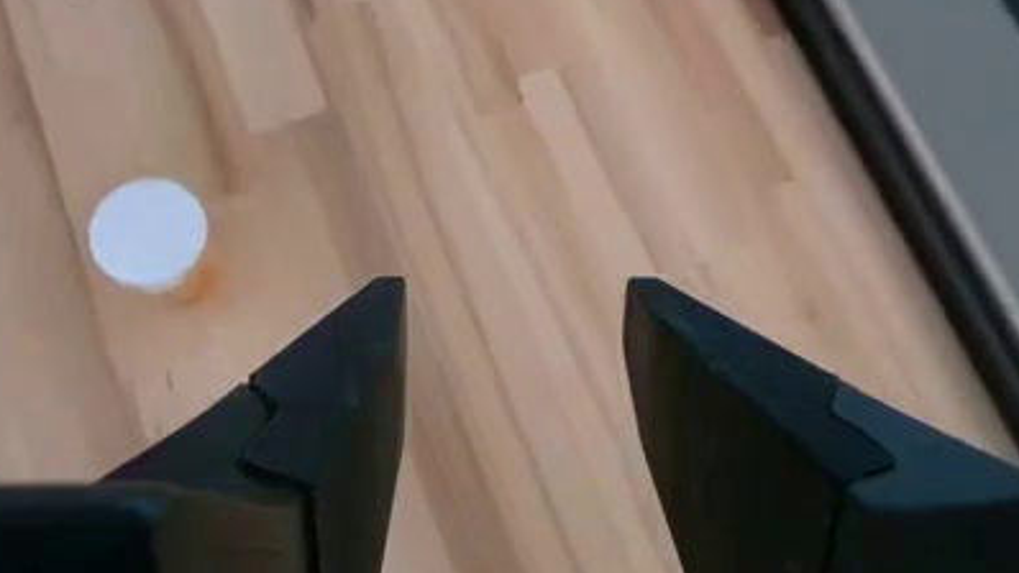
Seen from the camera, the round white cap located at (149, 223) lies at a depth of 32.7 centimeters.
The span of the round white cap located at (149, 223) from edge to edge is 4.4 centimeters.
